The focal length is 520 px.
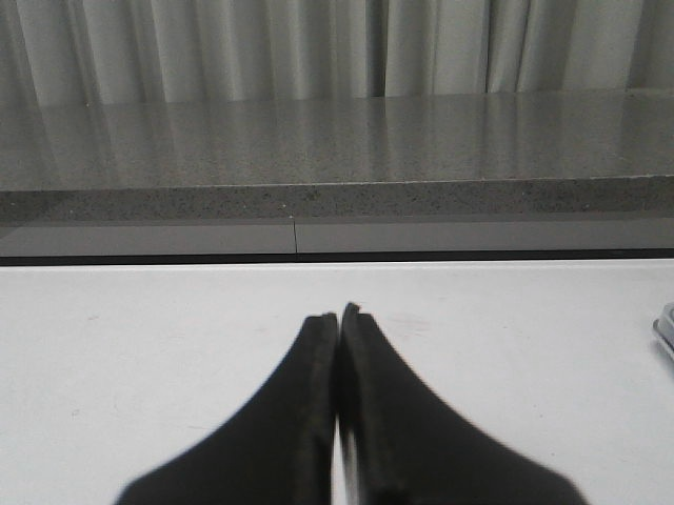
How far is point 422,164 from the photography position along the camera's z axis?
61.2 centimetres

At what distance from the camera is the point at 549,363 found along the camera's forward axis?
412 millimetres

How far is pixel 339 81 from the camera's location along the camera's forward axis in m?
1.16

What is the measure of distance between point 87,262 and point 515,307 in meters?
0.48

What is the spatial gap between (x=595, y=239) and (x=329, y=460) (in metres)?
0.57

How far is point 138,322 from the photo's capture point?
1.626ft

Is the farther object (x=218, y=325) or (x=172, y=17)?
(x=172, y=17)

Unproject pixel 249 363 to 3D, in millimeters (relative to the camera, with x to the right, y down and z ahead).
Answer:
(-74, 111, 429)

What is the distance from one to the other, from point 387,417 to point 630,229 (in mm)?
584

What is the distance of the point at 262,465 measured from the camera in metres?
0.06

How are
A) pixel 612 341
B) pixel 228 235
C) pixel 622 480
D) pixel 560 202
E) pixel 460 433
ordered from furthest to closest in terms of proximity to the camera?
1. pixel 228 235
2. pixel 560 202
3. pixel 612 341
4. pixel 622 480
5. pixel 460 433

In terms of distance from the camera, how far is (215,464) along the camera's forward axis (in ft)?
0.21

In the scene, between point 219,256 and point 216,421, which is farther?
point 219,256

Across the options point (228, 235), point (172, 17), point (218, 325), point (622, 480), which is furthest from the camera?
point (172, 17)

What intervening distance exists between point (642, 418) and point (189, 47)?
108.5cm

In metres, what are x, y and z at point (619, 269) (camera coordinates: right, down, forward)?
(0.298, 0.043, 0.550)

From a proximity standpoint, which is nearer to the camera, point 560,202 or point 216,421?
point 216,421

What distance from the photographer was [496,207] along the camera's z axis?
556 millimetres

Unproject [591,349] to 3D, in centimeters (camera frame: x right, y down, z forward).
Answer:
(20.7, 9.8, 42.5)

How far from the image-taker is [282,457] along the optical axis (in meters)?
0.07

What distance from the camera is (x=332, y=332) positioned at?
0.366 feet

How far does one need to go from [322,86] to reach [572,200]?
0.74 m

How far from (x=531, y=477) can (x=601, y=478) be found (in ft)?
1.01
